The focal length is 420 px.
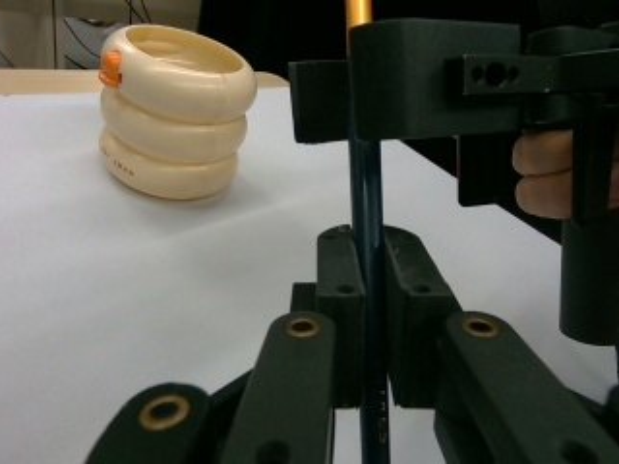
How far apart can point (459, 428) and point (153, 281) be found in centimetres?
22.0

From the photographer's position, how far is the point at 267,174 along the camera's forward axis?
15.25 inches

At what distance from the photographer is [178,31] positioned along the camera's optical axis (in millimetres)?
319

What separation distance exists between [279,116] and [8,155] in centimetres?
27.5

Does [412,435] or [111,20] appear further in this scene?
[111,20]

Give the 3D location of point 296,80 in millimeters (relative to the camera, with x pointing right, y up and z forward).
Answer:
(-3, 35, 97)

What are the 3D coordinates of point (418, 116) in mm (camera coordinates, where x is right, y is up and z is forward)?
(19, 20, 72)

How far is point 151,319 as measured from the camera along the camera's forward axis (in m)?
0.232

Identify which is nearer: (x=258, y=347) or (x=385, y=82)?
(x=385, y=82)

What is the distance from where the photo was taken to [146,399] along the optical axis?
56 millimetres

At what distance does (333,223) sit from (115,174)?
0.171 m

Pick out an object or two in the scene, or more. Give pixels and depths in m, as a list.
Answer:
- brush (368, 207): 0.085 m

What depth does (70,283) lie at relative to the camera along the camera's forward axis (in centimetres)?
23.5

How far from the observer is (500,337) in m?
0.063

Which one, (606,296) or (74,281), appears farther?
(74,281)

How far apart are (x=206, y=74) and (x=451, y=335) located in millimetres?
247

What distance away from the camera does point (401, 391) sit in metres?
0.077

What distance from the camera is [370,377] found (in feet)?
0.282
